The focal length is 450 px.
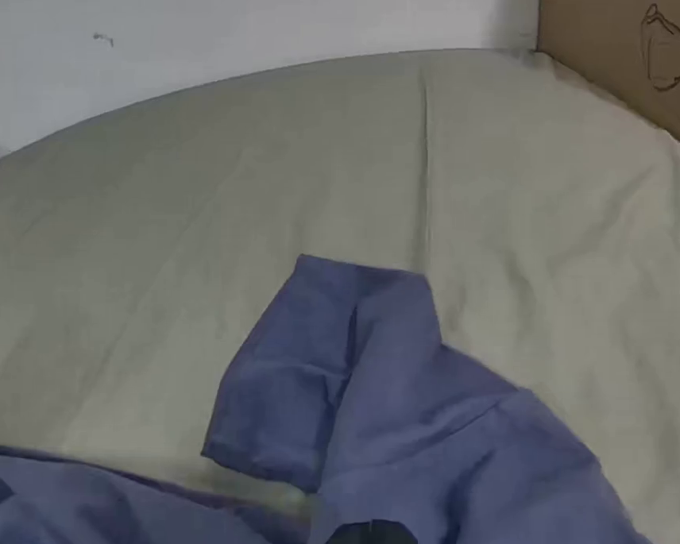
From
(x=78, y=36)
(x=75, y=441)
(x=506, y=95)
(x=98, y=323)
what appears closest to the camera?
(x=75, y=441)

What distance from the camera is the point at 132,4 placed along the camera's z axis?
774 mm

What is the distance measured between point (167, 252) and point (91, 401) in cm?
15.6

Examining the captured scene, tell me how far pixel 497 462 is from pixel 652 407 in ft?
0.349

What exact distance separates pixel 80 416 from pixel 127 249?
0.188m

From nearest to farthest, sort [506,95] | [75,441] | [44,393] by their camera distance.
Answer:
[75,441]
[44,393]
[506,95]

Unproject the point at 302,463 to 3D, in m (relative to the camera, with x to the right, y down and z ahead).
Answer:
(-0.019, 0.093, 0.206)

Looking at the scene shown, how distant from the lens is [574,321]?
10.25 inches

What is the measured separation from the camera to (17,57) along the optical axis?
788 millimetres

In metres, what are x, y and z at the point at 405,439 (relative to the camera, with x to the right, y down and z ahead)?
(0.030, 0.076, 0.195)

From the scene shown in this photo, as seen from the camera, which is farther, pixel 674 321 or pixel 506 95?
pixel 506 95

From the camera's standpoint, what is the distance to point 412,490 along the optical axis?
17.8 cm

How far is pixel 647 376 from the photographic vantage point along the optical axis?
8.65 inches

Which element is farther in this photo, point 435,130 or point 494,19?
point 494,19

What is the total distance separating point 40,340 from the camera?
0.322 m

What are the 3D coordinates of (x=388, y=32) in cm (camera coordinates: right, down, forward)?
(9.2, -50.5, 86.7)

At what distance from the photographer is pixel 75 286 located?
14.63 inches

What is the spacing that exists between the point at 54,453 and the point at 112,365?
0.074 m

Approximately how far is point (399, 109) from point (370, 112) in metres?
0.039

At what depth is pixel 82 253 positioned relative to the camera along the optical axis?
1.362 ft

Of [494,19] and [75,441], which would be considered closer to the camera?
[75,441]

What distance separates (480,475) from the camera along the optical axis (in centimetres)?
17.9

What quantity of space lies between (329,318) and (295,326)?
21mm
